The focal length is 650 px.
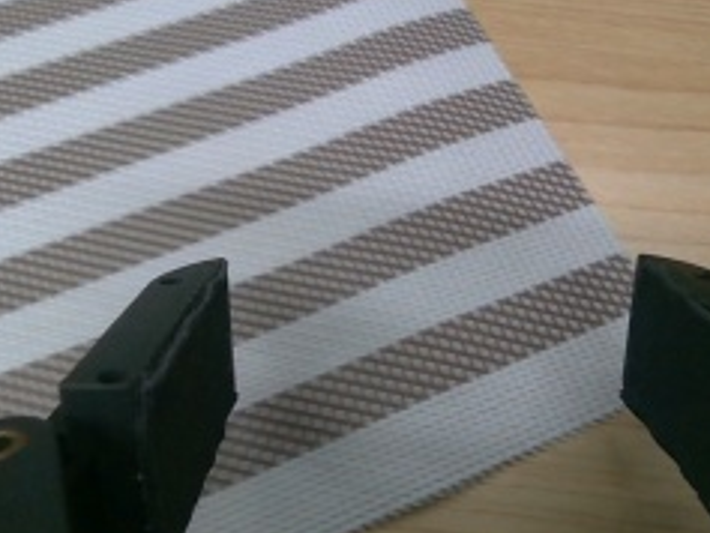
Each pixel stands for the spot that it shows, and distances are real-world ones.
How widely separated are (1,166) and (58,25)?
0.136 feet

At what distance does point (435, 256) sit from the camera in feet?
0.448

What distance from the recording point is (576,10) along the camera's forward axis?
0.159m

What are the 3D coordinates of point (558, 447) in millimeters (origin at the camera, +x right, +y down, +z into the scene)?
(38, 34, 121)

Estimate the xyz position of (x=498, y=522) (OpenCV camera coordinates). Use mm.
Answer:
(26, 46, 117)

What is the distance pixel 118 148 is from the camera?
0.488 ft

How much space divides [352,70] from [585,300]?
0.076 m

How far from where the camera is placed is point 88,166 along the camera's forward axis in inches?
5.79

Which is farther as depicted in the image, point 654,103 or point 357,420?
point 654,103

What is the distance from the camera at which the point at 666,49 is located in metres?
0.153

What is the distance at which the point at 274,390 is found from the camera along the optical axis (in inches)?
4.99

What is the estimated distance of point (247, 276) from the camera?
136mm

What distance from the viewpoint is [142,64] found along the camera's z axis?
158 millimetres

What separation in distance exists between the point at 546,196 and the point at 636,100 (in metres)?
0.034

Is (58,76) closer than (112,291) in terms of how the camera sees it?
No

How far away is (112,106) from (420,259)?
8.1 cm

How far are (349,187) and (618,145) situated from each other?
6.1 centimetres

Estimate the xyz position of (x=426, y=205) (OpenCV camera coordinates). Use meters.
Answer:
(0.016, -0.013, 0.141)

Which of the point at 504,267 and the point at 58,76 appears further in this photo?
the point at 58,76

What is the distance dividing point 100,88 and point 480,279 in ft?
0.327

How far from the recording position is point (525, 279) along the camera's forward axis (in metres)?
0.134
